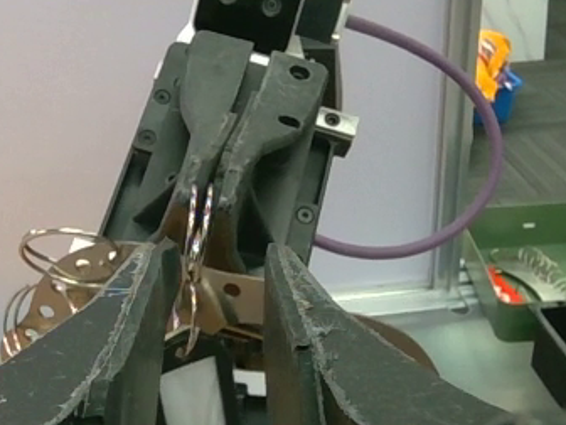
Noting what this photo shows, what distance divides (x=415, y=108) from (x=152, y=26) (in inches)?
12.18

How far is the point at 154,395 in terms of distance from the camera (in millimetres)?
128

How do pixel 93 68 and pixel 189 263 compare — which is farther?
pixel 93 68

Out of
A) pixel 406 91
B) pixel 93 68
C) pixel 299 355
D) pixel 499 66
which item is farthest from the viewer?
pixel 499 66

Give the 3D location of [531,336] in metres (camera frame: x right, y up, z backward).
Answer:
(0.278, -0.139, -0.857)

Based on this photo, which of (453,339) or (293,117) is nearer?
(293,117)

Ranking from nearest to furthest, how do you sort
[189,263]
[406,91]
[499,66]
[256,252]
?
[189,263]
[256,252]
[406,91]
[499,66]

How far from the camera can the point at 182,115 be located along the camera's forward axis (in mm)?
222

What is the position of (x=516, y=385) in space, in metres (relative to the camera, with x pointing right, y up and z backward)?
(0.246, -0.183, -0.808)

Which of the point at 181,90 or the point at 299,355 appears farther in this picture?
the point at 181,90

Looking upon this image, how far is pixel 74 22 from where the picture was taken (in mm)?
734

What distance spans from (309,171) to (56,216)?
2.082 feet

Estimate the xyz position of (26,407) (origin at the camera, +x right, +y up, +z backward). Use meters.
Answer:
(-0.025, -0.019, -0.070)

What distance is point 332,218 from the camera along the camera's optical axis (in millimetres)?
894

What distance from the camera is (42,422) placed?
2.61 inches

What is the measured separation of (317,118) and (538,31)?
4039 mm

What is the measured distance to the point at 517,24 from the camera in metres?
3.919

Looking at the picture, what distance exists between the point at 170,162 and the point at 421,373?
0.525 feet

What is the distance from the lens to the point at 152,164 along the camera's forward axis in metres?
0.239

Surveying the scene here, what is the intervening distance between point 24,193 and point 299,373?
30.96 inches

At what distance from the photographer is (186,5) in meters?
0.745

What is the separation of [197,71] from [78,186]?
2.021ft

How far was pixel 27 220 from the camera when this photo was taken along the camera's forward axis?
0.837 m
